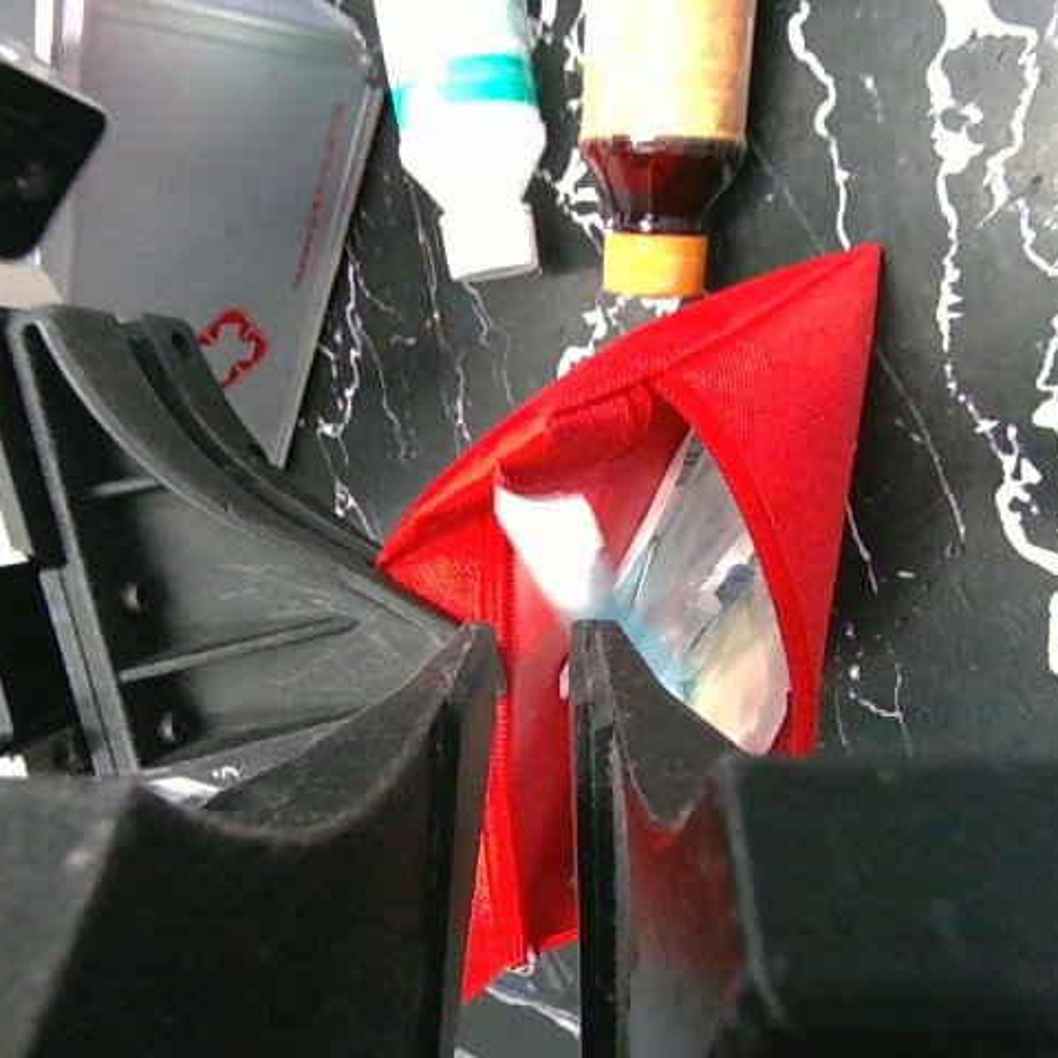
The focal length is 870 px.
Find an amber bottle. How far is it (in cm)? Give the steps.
Pixel: (668, 60)
Opposite edges: (583, 143), (744, 149)
Size in pixels = √((744 - 583)² + (149 - 143)²) = 161 px
Physical size ≈ 4.2 cm
Depth = focal length · physical size / size in pixels = 870 · 4.2 / 161 = 22.7 cm
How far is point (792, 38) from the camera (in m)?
0.23
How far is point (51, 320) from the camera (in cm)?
16.8
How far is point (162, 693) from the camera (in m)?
0.19
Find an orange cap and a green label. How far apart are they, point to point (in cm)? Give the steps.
Orange cap: pixel (649, 265), depth ≈ 23.3 cm
Green label: pixel (477, 78), depth ≈ 24.9 cm
Gap in the image plane ≈ 7.7 cm
Depth gap = 24.9 - 23.3 = 1.6 cm
Distance = √(gap in the image plane² + depth gap²) = √(7.7² + 1.6²) = 7.9 cm
